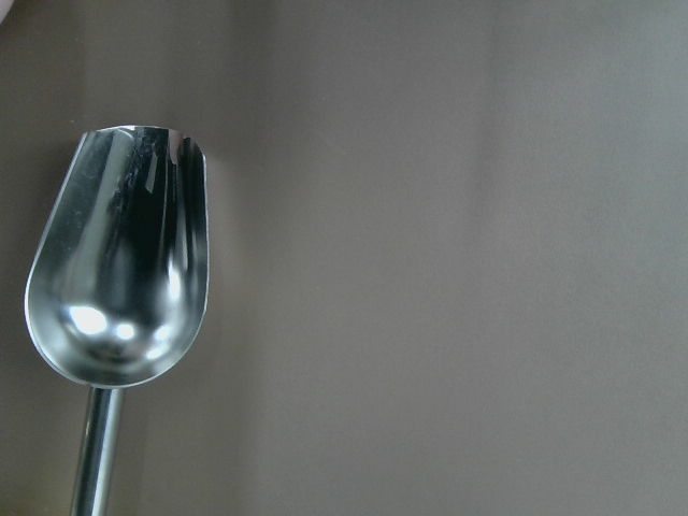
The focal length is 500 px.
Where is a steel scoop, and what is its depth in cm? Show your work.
Pixel: (115, 296)
Opposite edges: (26, 292), (191, 344)
Size in the image = √((191 − 26)² + (344 − 292)²) = 173 px
Physical size ≈ 9.5 cm
Distance = focal length × physical size ÷ size in the image = 500 × 9.5 ÷ 173 = 27.5 cm
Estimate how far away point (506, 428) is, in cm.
32.8
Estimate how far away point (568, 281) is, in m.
0.315
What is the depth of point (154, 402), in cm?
32.4
